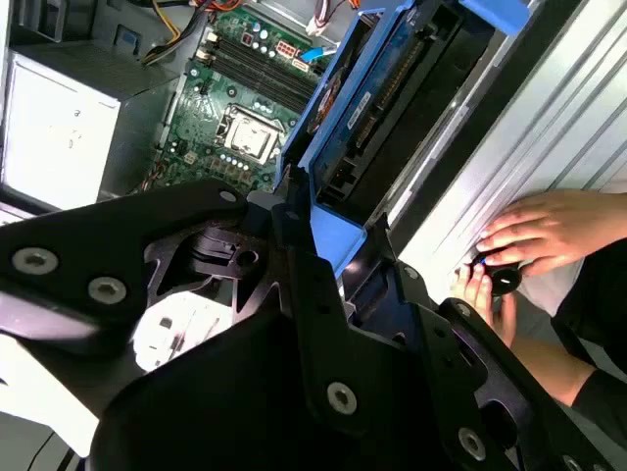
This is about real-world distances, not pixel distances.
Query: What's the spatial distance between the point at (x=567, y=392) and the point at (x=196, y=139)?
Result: around 69.5 cm
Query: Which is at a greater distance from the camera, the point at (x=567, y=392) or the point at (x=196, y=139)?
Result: the point at (x=567, y=392)
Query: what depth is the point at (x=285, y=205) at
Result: around 12.0 cm
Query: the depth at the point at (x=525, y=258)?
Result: around 48.3 cm
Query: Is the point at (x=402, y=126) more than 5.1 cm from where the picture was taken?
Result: yes
